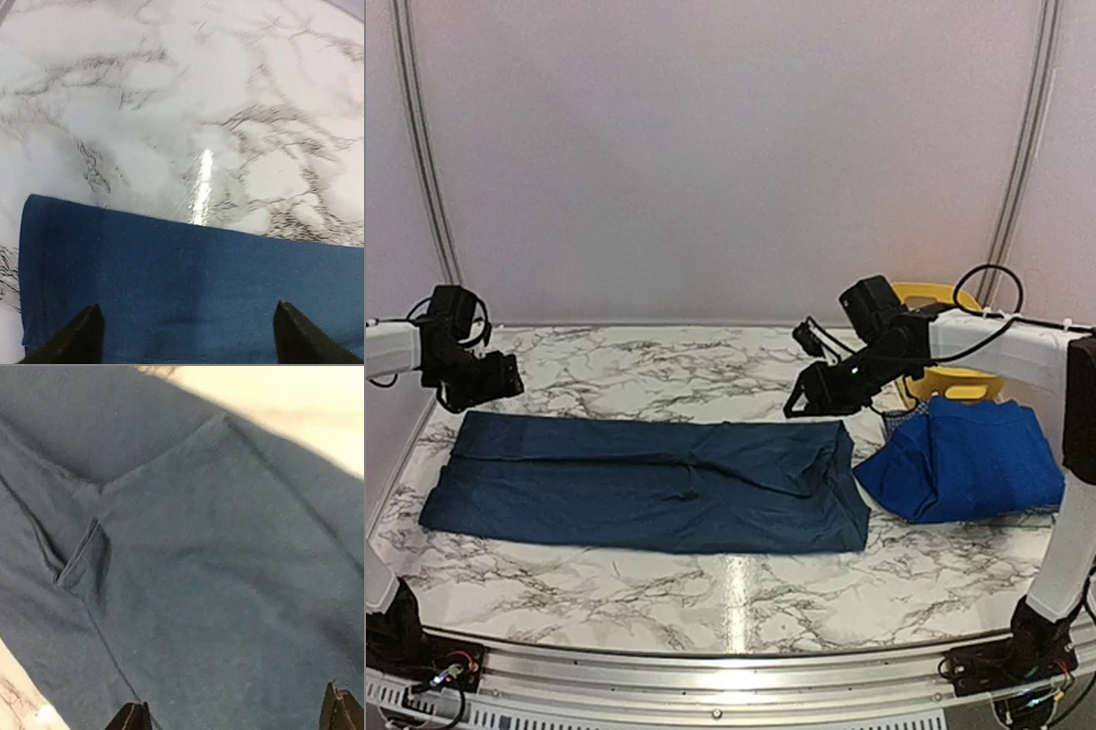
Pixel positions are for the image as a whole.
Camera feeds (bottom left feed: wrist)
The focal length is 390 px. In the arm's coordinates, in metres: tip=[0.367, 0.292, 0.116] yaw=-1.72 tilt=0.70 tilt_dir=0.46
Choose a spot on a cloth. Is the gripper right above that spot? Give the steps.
Cloth: at (243, 596)
Going straight down, the gripper lands at: (309, 649)
Error right in the picture ≈ -0.034 m
Error up in the picture ≈ 0.026 m
Picture right, in the arm's axes = (cos(yaw), sin(yaw)) = (cos(-1.72), sin(-1.72)) = (-0.149, -0.989)
Picture up, in the arm's axes = (-sin(yaw), cos(yaw)) = (0.989, -0.149)
Move = error right * picture right + error up * picture up = -0.034 * (-0.149, -0.989) + 0.026 * (0.989, -0.149) = (0.031, 0.030) m
New position = tip + move = (0.367, 0.292) + (0.031, 0.030) = (0.398, 0.322) m
Distance to move = sqrt(0.031^2 + 0.030^2) = 0.043 m
Lined up (within 0.02 m)? 0.043 >= 0.02, so no
